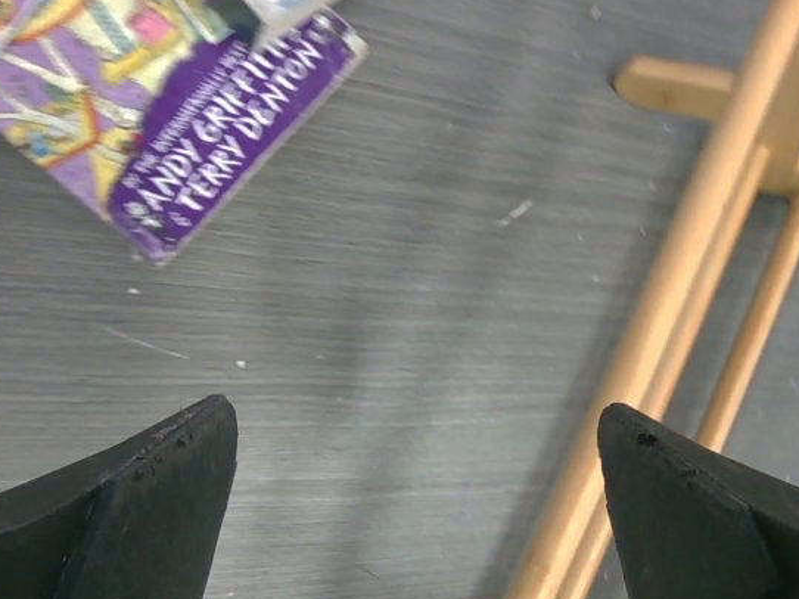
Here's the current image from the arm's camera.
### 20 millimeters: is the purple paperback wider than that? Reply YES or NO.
YES

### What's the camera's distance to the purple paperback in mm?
~264 millimeters

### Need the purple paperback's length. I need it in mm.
~120 millimeters

